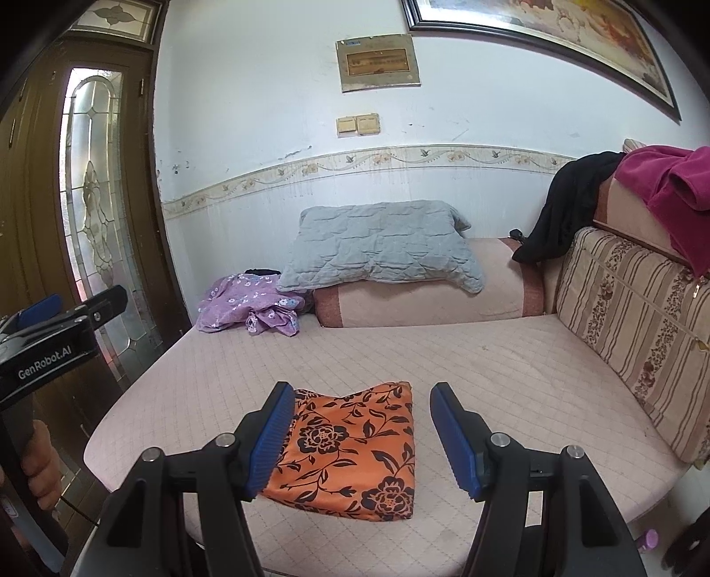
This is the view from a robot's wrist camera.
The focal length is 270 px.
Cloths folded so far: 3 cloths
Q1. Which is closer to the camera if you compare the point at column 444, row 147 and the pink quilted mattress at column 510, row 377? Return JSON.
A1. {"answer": "pink quilted mattress at column 510, row 377"}

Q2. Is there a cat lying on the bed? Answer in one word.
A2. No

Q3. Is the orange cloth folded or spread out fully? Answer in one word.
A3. Folded

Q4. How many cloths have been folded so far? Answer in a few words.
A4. 3 cloths

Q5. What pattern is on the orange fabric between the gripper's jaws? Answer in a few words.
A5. Black flowers and leaves

